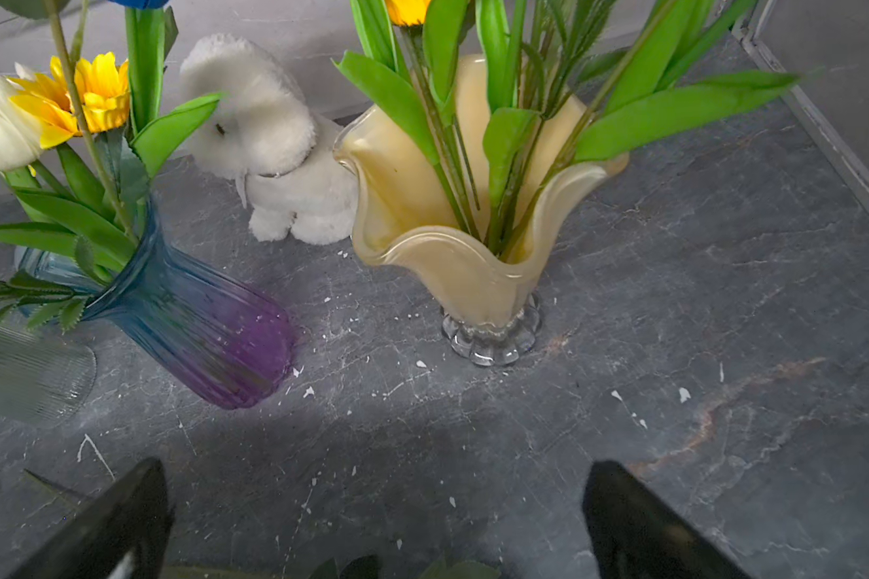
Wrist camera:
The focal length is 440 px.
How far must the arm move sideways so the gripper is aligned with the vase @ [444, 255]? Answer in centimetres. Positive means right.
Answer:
+2.8
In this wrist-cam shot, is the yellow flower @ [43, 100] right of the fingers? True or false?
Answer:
false
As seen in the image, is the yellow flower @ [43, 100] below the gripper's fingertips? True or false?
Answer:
false
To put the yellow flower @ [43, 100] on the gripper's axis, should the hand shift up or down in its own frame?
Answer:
up
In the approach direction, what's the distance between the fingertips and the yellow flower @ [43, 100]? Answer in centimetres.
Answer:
16.2
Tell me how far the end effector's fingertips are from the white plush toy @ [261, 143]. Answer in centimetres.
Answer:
30.5
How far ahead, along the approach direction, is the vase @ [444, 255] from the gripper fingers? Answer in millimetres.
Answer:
125
